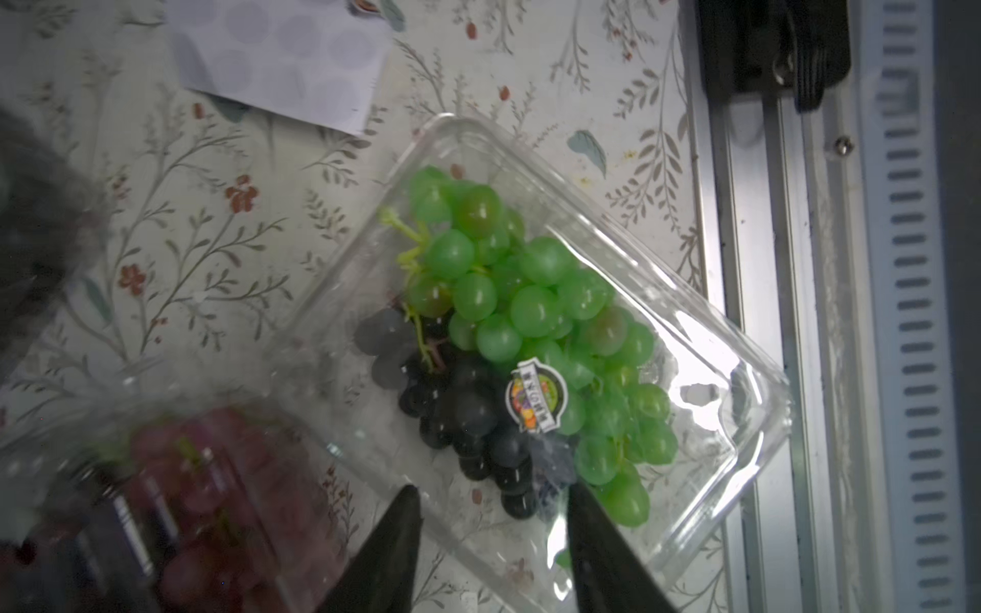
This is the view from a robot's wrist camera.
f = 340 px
Input: How far is the small round printed sticker at (535, 394) from my fingertips? Measure in centimeters. A rough figure will do. Digits only.
Output: 4
